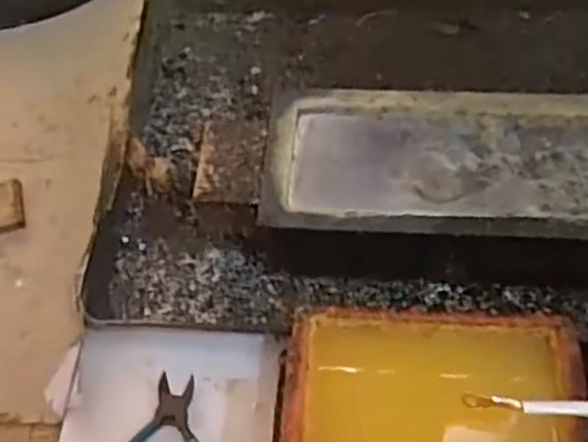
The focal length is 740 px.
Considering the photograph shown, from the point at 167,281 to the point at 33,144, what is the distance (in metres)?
0.227

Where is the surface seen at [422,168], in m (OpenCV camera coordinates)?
(0.101, -0.040, 0.589)

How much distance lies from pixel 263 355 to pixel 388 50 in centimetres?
35.7

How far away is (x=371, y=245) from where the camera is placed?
61.6 centimetres

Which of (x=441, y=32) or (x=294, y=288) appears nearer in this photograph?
(x=294, y=288)

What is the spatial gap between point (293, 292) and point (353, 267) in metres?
0.055

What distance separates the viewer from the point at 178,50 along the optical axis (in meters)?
0.789

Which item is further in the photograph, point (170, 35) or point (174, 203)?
point (170, 35)

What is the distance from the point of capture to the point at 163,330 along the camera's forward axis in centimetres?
59.8

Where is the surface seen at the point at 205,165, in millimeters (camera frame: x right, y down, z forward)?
(-71, -43, 610)

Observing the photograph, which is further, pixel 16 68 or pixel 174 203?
pixel 16 68

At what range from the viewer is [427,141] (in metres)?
0.599

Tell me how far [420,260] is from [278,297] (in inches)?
4.74

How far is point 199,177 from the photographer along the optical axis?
1.981 feet

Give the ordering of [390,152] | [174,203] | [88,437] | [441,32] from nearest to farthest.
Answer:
1. [88,437]
2. [390,152]
3. [174,203]
4. [441,32]

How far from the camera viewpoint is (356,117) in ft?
2.033

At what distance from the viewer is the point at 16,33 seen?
836mm

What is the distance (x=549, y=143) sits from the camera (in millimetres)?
595

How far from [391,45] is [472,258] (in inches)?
10.96

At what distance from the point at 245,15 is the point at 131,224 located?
284 millimetres

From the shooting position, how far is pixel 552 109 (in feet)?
2.034

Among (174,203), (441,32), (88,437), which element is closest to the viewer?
(88,437)

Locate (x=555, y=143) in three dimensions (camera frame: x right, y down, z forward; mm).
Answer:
(207, -60, 594)
